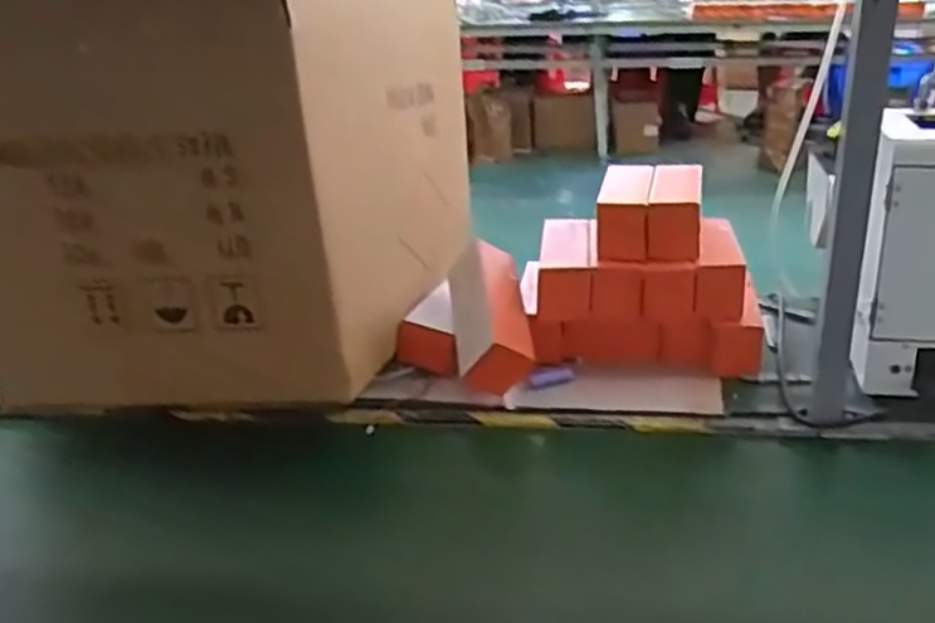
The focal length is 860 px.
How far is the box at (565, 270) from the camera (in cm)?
101.9
